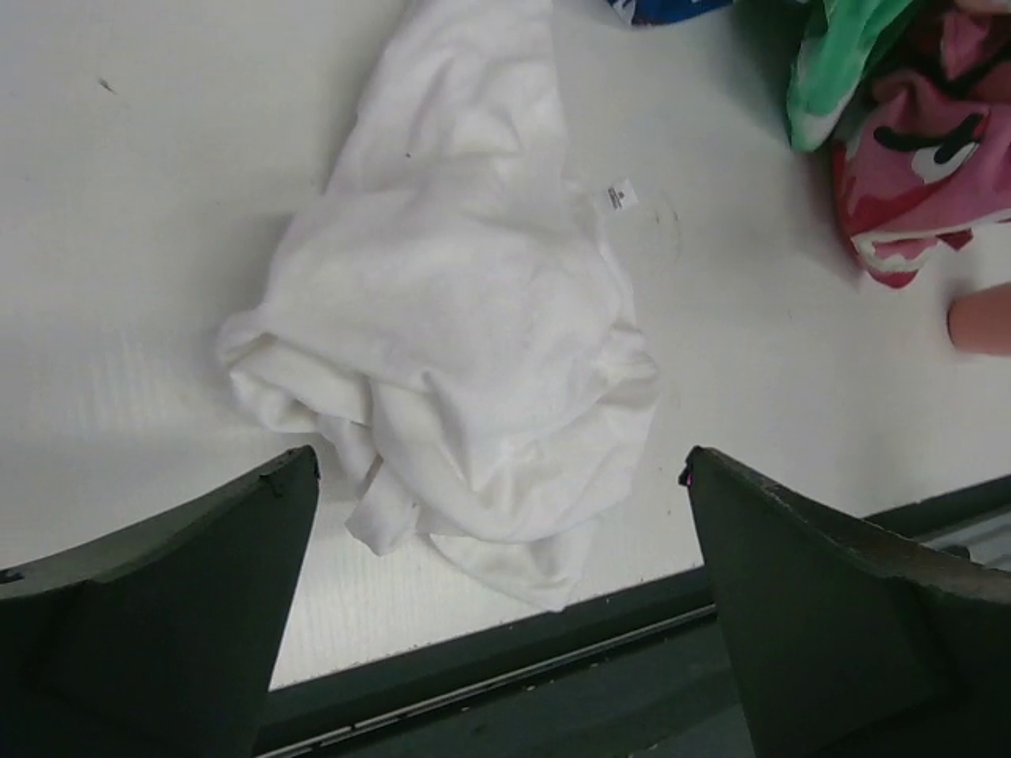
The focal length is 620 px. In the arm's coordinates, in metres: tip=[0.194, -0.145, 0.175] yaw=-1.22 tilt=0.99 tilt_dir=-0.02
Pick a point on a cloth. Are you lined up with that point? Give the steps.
Cloth: at (458, 332)
Spot straight below the gripper: (388, 438)
Offset right in the picture ≈ 0.023 m
Offset up in the picture ≈ 0.039 m
Picture right, in the arm's axes = (cos(yaw), sin(yaw)) = (cos(-1.22), sin(-1.22)) = (0.344, -0.939)
Picture up, in the arm's axes = (-sin(yaw), cos(yaw)) = (0.939, 0.344)
Move = offset right × picture right + offset up × picture up = 0.023 × (0.344, -0.939) + 0.039 × (0.939, 0.344) = (0.045, -0.008) m
Goal = tip + move = (0.194, -0.145) + (0.045, -0.008) = (0.239, -0.153) m
Length of the move = √(0.045² + (-0.008)²) = 0.046 m
Lined up (within 0.02 m)? 0.046 ≥ 0.02, so no
